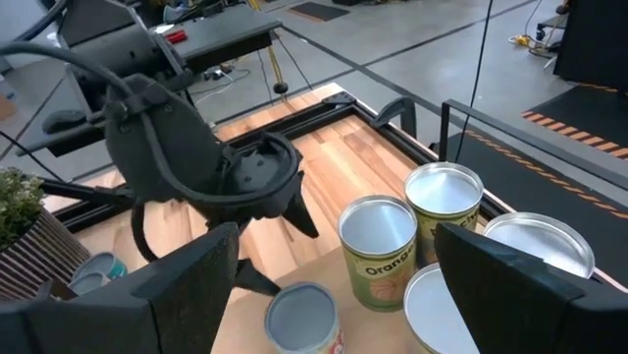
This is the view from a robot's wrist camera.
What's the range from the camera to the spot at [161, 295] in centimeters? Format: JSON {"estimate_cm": 6.1}
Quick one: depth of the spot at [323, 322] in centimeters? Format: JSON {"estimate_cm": 26.5}
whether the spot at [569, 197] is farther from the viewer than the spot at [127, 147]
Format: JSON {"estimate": true}
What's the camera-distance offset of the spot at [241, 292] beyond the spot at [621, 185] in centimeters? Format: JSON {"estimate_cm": 20.7}
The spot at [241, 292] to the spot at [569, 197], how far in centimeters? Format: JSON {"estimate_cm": 162.9}
